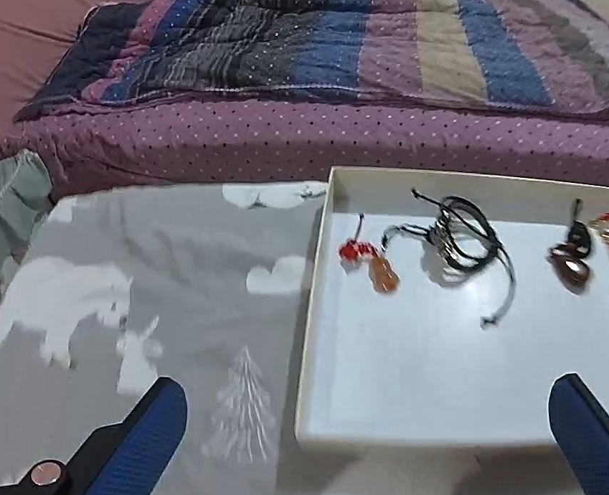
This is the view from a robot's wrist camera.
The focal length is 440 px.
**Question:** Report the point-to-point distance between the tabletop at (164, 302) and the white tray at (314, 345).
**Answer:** 5.2 in

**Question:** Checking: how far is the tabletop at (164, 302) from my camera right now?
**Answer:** 13.6 in

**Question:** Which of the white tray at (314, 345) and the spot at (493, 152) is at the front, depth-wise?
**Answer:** the white tray at (314, 345)

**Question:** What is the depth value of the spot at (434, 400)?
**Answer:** 10.7 in

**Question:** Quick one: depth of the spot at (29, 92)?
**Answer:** 49.1 in

